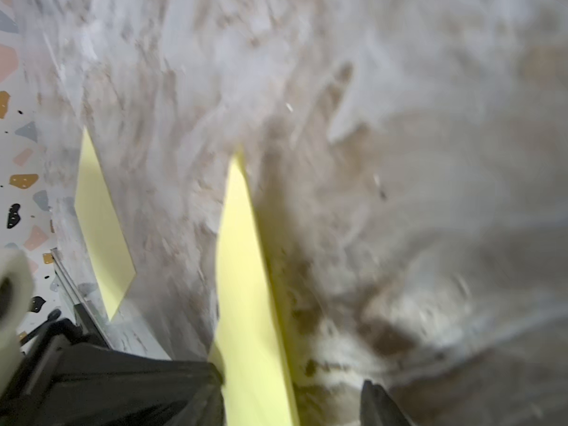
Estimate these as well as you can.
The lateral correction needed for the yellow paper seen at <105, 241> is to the left.
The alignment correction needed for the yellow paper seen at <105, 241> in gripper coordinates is 18.9 centimeters to the left and 7.0 centimeters down.
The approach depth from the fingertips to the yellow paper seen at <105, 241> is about 21.0 centimeters.
